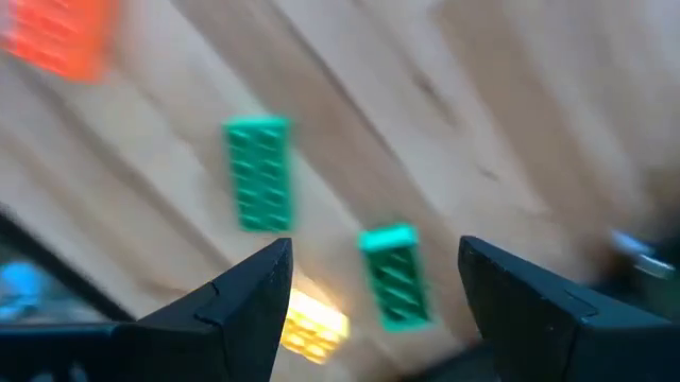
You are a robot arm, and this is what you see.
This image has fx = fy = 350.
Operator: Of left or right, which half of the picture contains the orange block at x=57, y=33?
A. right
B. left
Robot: B. left
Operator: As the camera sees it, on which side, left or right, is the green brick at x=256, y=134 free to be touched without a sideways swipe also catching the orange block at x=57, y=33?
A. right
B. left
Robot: A. right
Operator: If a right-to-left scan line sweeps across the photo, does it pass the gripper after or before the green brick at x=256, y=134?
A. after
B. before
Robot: B. before
